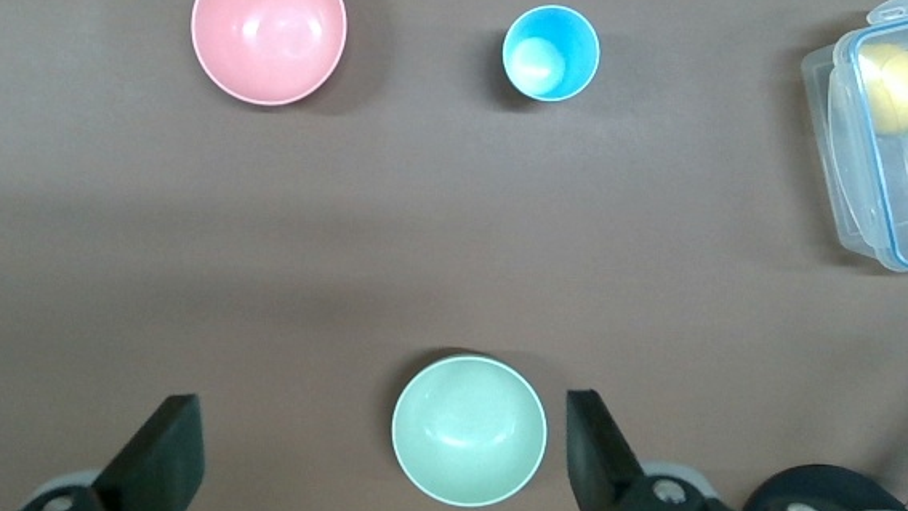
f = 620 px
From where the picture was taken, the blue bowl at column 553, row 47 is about 56.1 centimetres away.
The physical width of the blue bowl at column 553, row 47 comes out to 8.2 centimetres.
